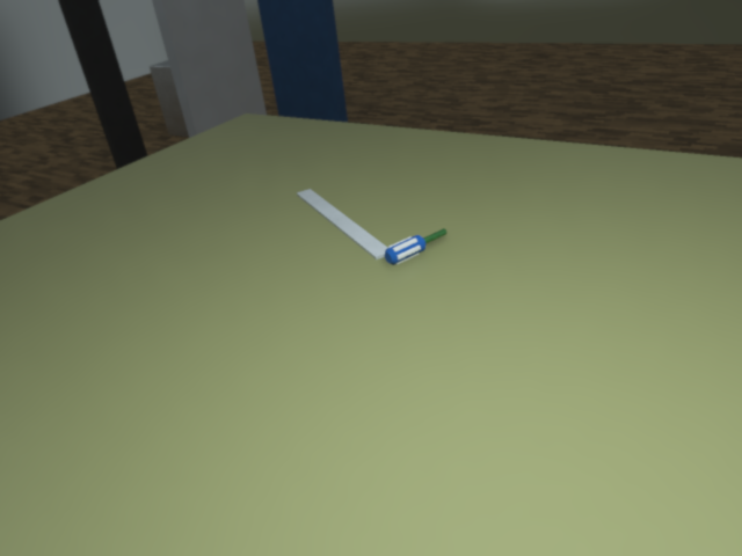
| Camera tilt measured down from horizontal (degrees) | 32° |
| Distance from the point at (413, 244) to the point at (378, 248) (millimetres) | 41mm |
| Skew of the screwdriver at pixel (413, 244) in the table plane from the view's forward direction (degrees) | 57° |
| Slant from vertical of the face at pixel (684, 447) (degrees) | 90° |
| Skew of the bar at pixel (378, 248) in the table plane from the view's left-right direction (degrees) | 61° |
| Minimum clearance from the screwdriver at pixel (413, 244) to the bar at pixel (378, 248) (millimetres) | 8mm |
